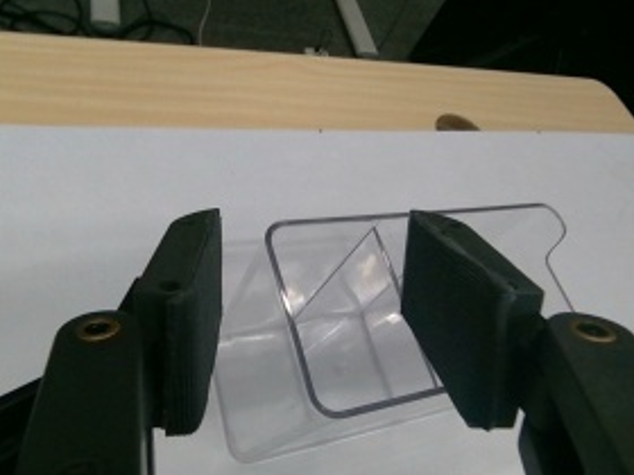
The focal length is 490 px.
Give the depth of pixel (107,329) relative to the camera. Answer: Seen from the camera, pixel (107,329) lies at a depth of 7.0cm.
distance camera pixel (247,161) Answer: Pixel (247,161) appears at a camera distance of 29.5cm.
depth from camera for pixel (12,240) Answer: The distance between the camera and pixel (12,240) comes out to 22.1cm.
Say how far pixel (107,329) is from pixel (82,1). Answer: The distance from pixel (107,329) to pixel (82,1) is 140.1cm.
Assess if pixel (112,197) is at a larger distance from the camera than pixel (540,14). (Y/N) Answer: N
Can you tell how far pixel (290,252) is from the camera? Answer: Pixel (290,252) appears at a camera distance of 16.8cm.
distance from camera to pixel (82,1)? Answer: The distance between the lens and pixel (82,1) is 120.1cm.
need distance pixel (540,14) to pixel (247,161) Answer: Measured in 3D, the distance from pixel (540,14) to pixel (247,161) is 106.5cm.
